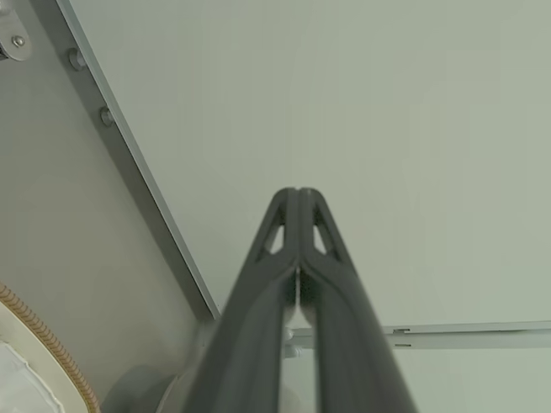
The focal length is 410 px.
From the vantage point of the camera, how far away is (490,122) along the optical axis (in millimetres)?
577

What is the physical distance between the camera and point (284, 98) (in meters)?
0.618

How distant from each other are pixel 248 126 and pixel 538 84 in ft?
1.381

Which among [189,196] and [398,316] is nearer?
[189,196]

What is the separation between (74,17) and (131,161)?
0.958 feet

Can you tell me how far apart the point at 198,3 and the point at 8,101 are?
0.986 ft

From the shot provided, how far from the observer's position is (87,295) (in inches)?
26.75

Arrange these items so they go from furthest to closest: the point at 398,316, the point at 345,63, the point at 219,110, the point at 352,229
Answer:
the point at 398,316 → the point at 352,229 → the point at 219,110 → the point at 345,63

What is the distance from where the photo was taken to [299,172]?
691mm

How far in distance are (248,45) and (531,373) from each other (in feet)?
2.915

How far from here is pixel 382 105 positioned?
59.5cm

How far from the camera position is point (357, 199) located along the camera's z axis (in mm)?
703

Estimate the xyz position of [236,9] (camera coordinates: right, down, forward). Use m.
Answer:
(-0.053, -0.274, 0.552)

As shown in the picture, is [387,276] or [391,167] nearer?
[391,167]

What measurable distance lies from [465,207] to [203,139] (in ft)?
1.477

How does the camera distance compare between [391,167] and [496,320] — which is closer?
[391,167]

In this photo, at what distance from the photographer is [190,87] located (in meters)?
0.635

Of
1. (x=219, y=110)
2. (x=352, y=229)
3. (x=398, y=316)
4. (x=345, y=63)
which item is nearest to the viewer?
(x=345, y=63)

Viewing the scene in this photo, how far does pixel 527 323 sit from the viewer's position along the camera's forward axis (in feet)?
2.619

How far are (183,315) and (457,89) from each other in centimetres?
72.6

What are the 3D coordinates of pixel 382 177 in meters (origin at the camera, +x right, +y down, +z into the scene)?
(0.176, -0.048, 0.668)

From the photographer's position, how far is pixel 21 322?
409 millimetres

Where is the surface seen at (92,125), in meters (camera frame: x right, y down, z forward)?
(-0.324, -0.144, 0.726)
